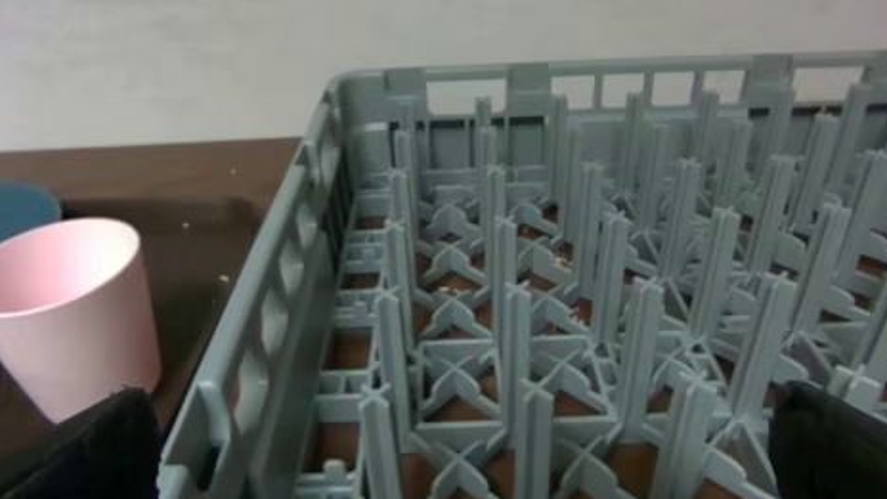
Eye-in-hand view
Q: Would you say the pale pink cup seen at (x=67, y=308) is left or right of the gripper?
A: left
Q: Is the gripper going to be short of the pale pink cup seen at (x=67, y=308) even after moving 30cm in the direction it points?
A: no
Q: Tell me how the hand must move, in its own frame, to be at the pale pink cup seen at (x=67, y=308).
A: left: 16.4cm; down: 7.5cm; forward: 14.8cm
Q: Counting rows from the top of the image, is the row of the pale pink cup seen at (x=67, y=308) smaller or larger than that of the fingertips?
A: smaller
